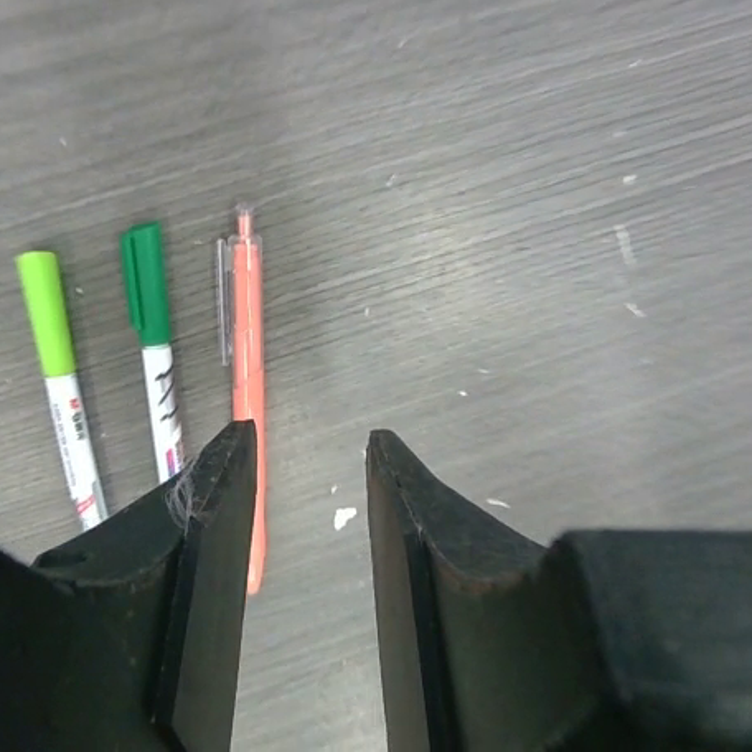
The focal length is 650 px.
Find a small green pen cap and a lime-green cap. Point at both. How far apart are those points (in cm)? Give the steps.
Small green pen cap: at (142, 241), depth ≈ 21.3 cm
Lime-green cap: at (37, 266), depth ≈ 20.7 cm
Difference across the image ≈ 3.4 cm
Depth difference = 21.3 − 20.7 = 0.6 cm
Distance = √(difference across the image² + depth difference²) = √(3.4² + 0.6²) = 3.5 cm
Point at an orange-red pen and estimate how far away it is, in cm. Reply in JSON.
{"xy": [238, 253], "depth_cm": 22.1}
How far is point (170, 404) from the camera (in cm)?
22.6
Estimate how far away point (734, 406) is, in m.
0.272
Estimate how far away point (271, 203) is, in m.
0.227
